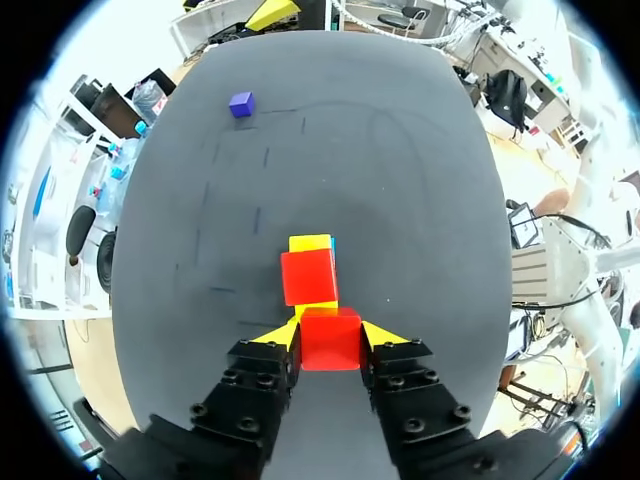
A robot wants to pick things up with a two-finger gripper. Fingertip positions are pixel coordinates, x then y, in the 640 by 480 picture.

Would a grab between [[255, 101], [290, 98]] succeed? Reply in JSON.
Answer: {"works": false, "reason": "finger_hits_object"}

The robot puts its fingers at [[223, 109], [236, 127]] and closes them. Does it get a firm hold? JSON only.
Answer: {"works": false, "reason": "slips"}

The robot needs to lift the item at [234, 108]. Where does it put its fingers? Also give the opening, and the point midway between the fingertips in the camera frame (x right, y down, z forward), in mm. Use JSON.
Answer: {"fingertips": [[228, 111], [260, 106]], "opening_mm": 57, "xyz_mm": [-137, -217, 267]}

